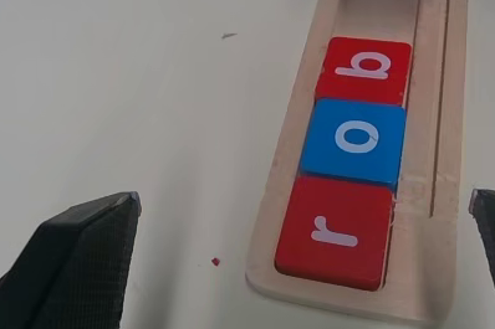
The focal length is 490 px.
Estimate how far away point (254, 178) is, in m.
0.16
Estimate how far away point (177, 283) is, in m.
0.14
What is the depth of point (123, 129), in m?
0.18
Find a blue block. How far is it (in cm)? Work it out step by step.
Pixel: (355, 137)
Opposite edges: (307, 131), (401, 148)
Apparent span = √((401 − 307)² + (148 − 131)²) = 96 px
Physical span ≈ 2.9 cm
Distance = focal length × physical span ÷ apparent span = 490 × 2.9 ÷ 96 = 14.8 cm
